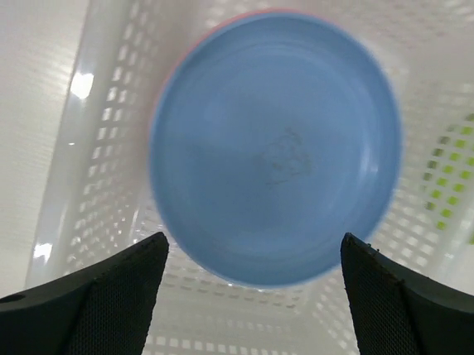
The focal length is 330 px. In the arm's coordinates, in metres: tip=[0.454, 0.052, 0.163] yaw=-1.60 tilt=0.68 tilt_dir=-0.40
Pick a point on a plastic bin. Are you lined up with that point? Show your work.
Plastic bin: pixel (224, 339)
Spot straight below the gripper: (219, 192)
Error right in the image ≈ 0.002 m
Error up in the image ≈ -0.136 m
Image right, in the arm's axes = (cos(yaw), sin(yaw)) = (cos(-1.60), sin(-1.60)) = (-0.029, -1.000)
Image up, in the arm's axes = (-sin(yaw), cos(yaw)) = (1.000, -0.029)
Move = error right · image right + error up · image up = 0.002 · (-0.029, -1.000) + (-0.136) · (1.000, -0.029) = (-0.136, 0.002) m
Target = tip + move = (0.454, 0.052) + (-0.136, 0.002) = (0.318, 0.054) m
Distance to move = √((-0.136)² + 0.002²) = 0.136 m
Lined up (within 0.02 m)? 0.136 ≥ 0.02, so no
